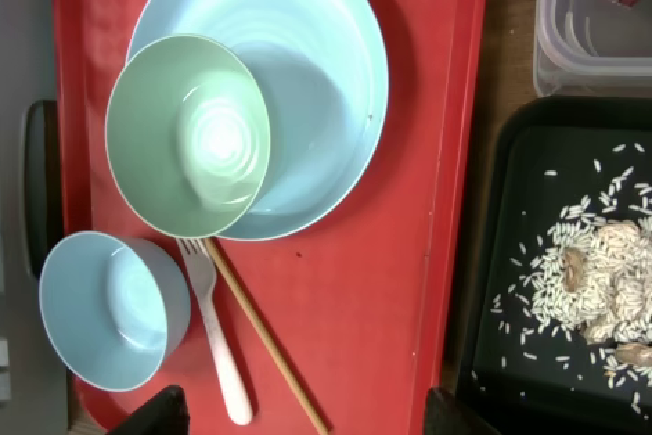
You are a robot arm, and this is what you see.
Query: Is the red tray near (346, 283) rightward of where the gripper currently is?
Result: yes
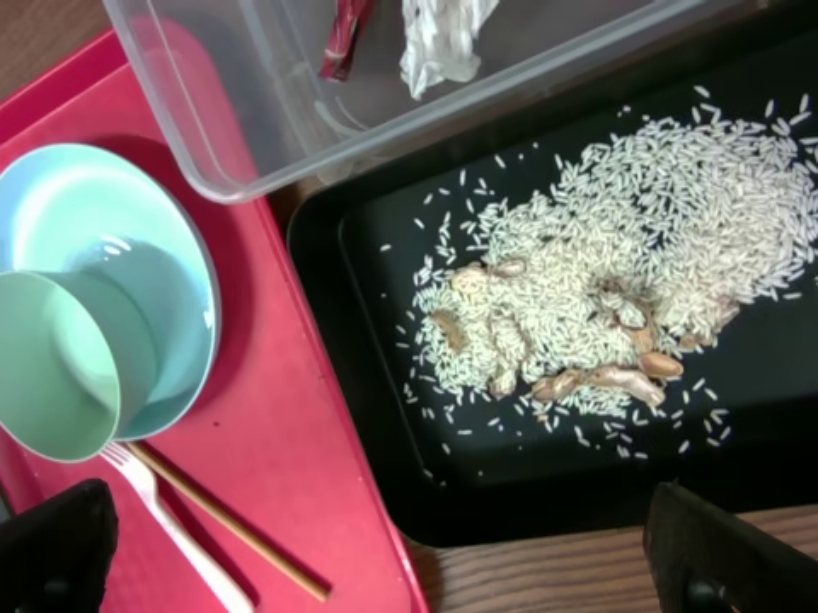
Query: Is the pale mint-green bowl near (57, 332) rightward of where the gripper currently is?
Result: no
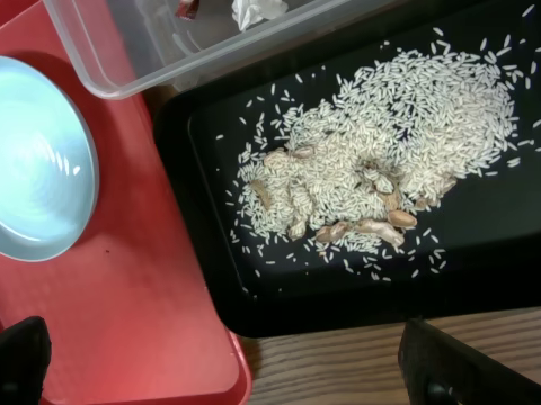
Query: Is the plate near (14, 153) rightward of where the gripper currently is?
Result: no
